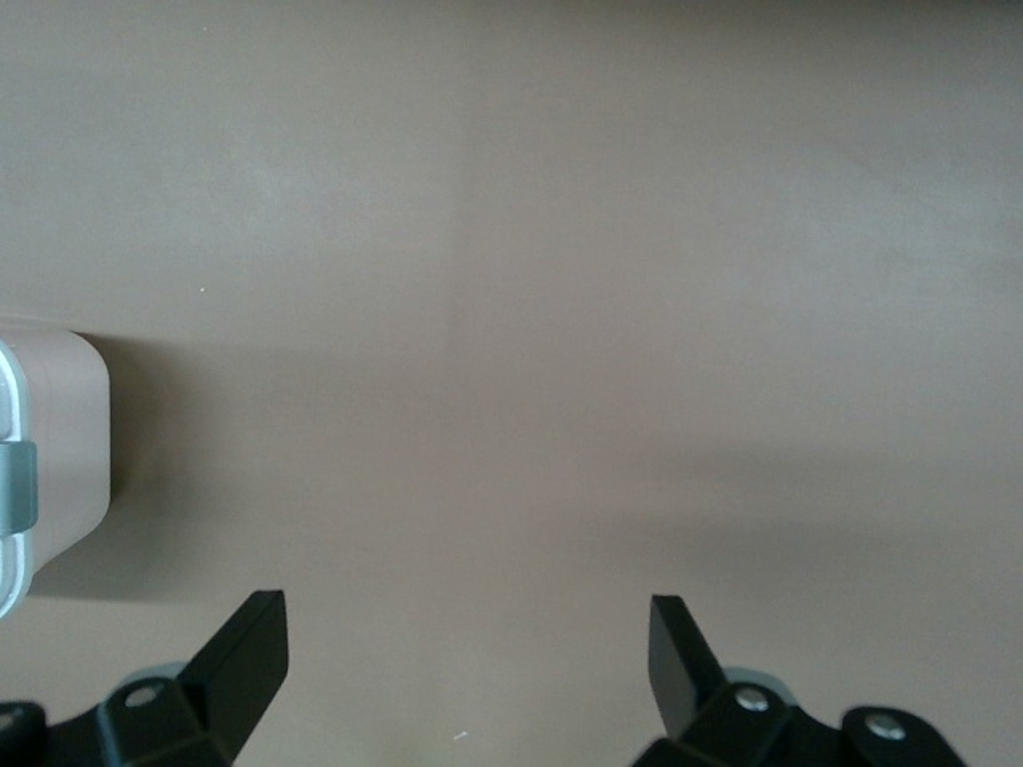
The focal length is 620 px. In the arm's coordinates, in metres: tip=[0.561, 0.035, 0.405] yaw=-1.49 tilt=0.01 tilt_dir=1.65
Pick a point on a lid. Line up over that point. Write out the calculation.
Lid: at (19, 475)
Spot straight below the gripper: (505, 399)
Offset right in the image ≈ -0.328 m
Offset up in the image ≈ -0.025 m
Image right, in the arm's axes = (cos(yaw), sin(yaw)) = (cos(-1.49), sin(-1.49)) = (0.081, -0.997)
Image up, in the arm's axes = (-sin(yaw), cos(yaw)) = (0.997, 0.081)
Move = offset right × image right + offset up × image up = -0.328 × (0.081, -0.997) + (-0.025) × (0.997, 0.081) = (-0.051, 0.325) m
Target = tip + move = (0.561, 0.035) + (-0.051, 0.325) = (0.510, 0.360) m
Distance to move = √((-0.051)² + 0.325²) = 0.329 m
Lined up before the move (within 0.02 m)? 0.329 ≥ 0.02, so no
